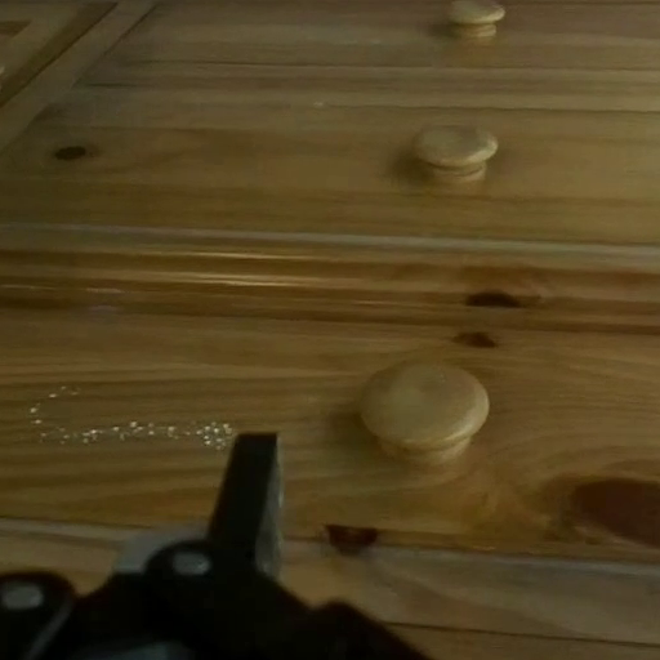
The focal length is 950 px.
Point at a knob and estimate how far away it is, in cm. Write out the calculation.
Position in the image: (424, 409)
Edge pixels: (361, 395), (483, 426)
Size in the image = √((483 - 361)² + (426 - 395)²) = 126 px
Real size ≈ 4.3 cm
Depth = focal length × real size / size in the image = 950 × 4.3 / 126 = 32.4 cm
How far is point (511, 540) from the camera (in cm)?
29.6
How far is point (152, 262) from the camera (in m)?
0.422
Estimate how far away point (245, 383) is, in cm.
36.5
